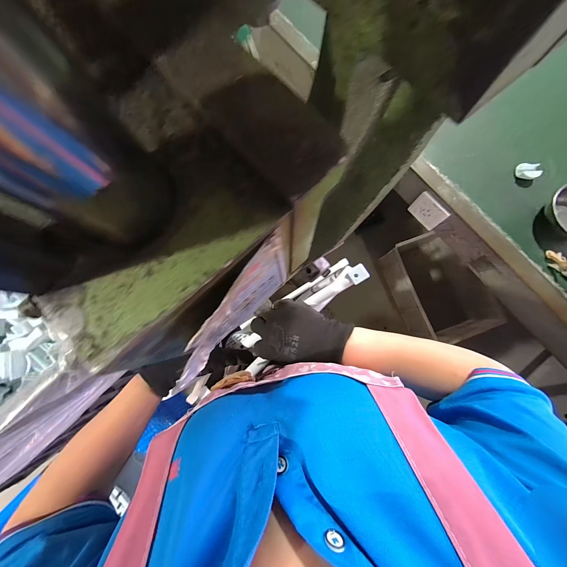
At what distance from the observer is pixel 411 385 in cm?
29.4

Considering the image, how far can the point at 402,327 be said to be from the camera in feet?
4.69

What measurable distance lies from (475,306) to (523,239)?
0.91 metres

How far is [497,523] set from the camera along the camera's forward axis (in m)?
0.14

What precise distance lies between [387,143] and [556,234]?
0.72 metres

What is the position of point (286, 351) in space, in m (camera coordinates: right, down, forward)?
(0.004, 0.085, 0.308)

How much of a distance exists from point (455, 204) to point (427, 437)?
624 mm

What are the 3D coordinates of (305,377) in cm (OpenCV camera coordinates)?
(2.0, 8.6, 22.6)

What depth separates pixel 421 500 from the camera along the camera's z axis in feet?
0.50

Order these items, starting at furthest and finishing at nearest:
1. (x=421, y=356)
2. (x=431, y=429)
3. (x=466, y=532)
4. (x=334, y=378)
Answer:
(x=421, y=356) → (x=334, y=378) → (x=431, y=429) → (x=466, y=532)

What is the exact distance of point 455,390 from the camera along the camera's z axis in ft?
0.89

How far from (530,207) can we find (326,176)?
85.9cm

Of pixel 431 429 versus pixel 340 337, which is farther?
pixel 340 337

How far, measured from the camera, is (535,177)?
0.63m

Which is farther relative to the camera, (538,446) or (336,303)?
(336,303)

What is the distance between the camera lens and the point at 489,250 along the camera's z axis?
59.4 centimetres

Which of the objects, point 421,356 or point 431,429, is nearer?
point 431,429

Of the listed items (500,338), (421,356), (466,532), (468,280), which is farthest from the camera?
(468,280)

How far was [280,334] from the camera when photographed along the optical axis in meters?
0.31

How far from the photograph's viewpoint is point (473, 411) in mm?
242

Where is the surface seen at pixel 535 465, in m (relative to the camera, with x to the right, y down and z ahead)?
(0.187, 0.136, 0.184)

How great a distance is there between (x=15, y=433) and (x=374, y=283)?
59.28 inches

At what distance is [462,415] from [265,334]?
22.6 centimetres
